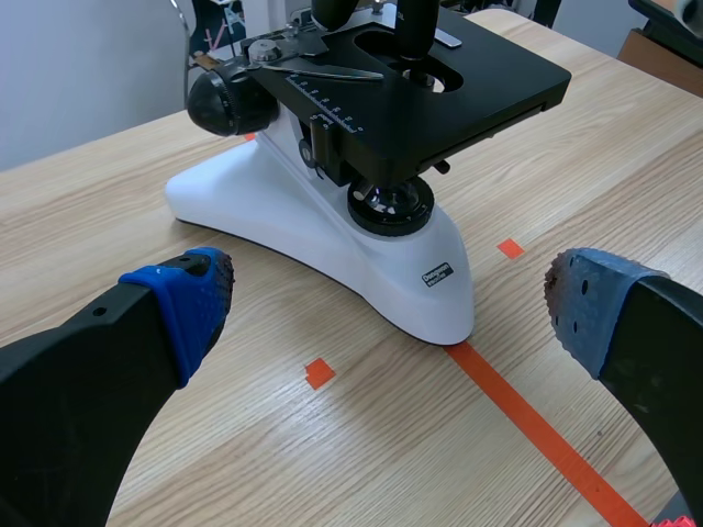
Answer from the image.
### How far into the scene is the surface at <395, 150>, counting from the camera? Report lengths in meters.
0.203 meters.

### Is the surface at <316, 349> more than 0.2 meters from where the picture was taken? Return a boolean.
True

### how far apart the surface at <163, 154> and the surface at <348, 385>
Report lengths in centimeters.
34.4 centimeters.

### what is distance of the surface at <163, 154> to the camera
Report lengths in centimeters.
48.2 centimeters.

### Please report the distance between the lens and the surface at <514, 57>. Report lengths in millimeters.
253 millimeters.

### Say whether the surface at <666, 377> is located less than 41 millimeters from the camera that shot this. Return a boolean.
False

